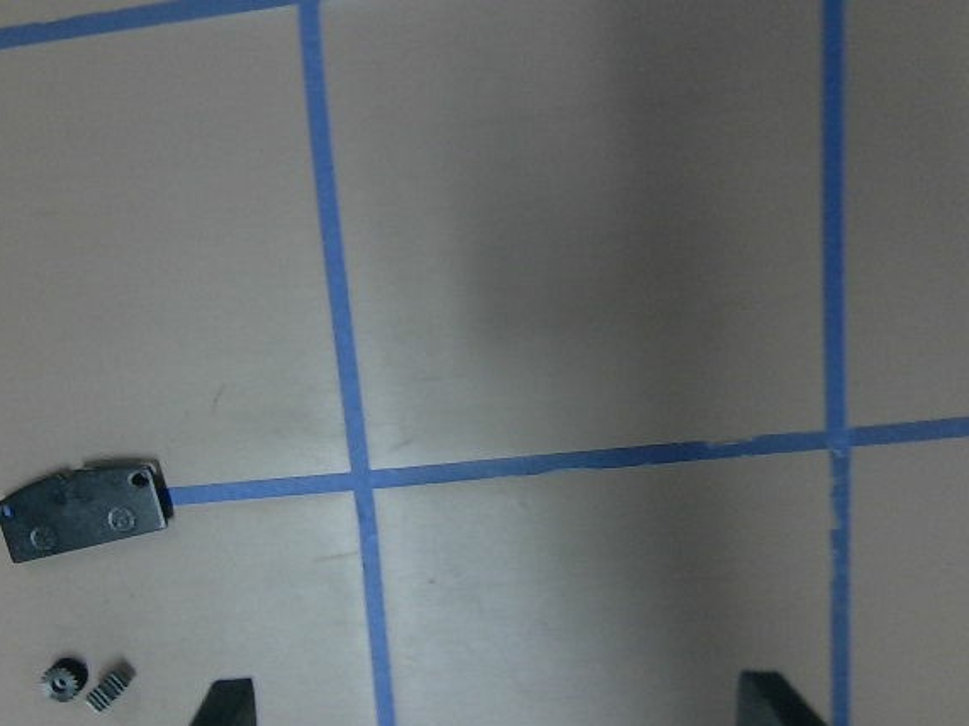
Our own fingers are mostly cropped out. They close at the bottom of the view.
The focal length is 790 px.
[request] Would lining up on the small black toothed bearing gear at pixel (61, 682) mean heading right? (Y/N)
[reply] N
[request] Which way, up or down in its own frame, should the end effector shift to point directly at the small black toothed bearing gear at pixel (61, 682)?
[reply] down
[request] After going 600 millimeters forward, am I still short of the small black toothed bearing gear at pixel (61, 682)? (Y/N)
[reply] N
